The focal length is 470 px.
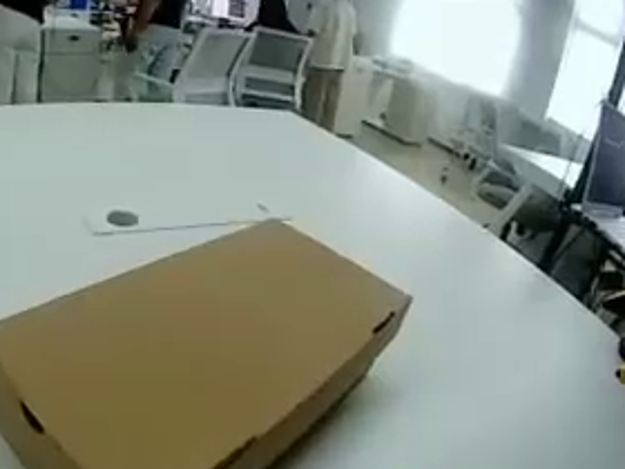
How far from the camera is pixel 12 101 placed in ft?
7.28

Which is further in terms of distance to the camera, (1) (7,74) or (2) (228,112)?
(1) (7,74)

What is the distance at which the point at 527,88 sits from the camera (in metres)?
4.04

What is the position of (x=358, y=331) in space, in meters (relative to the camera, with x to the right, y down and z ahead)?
(0.034, 0.067, 0.327)

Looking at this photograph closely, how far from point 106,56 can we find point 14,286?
282.7cm

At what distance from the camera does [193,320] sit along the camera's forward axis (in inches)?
11.28

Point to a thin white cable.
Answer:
(168,219)

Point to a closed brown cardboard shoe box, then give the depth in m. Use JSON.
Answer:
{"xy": [190, 374], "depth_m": 0.245}

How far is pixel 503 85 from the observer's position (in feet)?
13.70

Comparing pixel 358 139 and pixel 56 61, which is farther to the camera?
pixel 358 139

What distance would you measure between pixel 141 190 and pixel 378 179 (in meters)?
0.51

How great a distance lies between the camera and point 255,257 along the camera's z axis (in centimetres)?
37.6

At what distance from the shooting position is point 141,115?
3.179ft

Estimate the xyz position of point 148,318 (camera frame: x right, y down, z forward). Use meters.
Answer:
(-0.100, 0.052, 0.275)

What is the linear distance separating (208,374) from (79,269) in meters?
0.27

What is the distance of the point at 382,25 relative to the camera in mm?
4861

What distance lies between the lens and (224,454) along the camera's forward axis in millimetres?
205

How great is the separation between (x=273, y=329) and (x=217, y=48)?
7.195ft

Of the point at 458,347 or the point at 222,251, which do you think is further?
the point at 458,347
